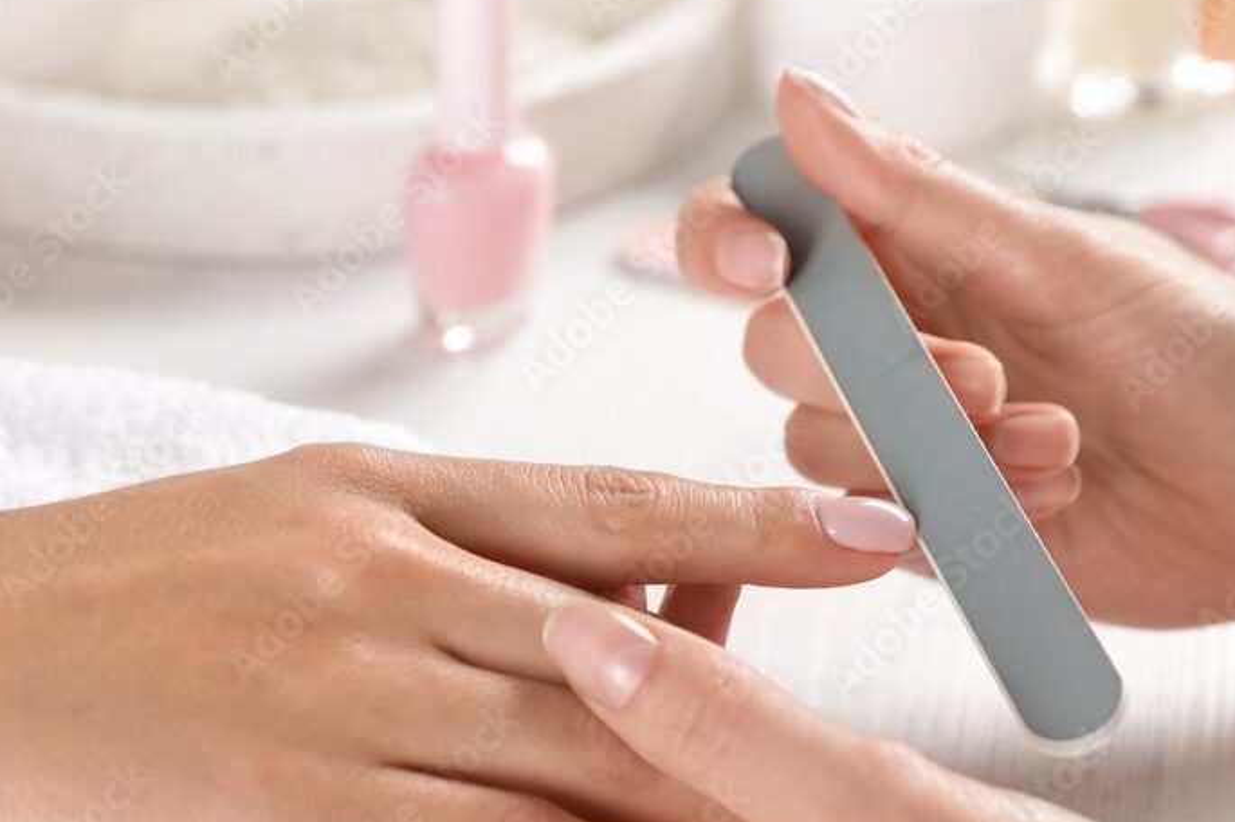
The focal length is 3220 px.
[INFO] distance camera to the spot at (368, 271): 750 millimeters
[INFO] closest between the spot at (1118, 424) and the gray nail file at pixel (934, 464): The gray nail file at pixel (934, 464)
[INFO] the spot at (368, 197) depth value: 740 millimeters
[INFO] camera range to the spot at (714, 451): 677 millimeters
